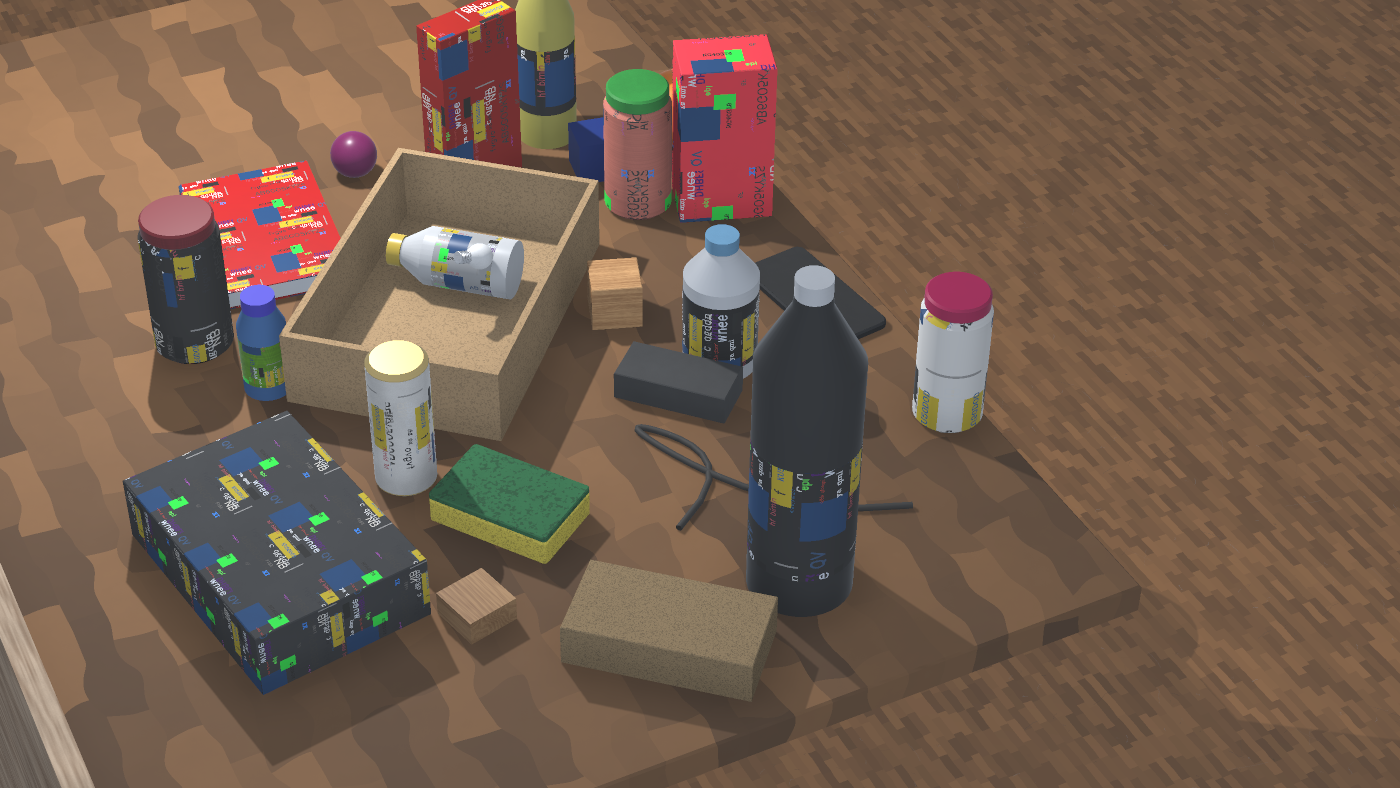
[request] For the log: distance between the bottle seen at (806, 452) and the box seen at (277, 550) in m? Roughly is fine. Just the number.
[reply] 0.4
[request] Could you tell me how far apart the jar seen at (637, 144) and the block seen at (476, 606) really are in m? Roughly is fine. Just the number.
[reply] 0.6
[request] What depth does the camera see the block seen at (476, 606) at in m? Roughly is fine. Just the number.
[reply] 2.0
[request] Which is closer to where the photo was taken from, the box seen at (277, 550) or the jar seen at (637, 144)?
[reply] box
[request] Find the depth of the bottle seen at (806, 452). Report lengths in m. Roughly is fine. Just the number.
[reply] 1.9
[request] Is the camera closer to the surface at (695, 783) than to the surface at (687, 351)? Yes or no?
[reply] No.
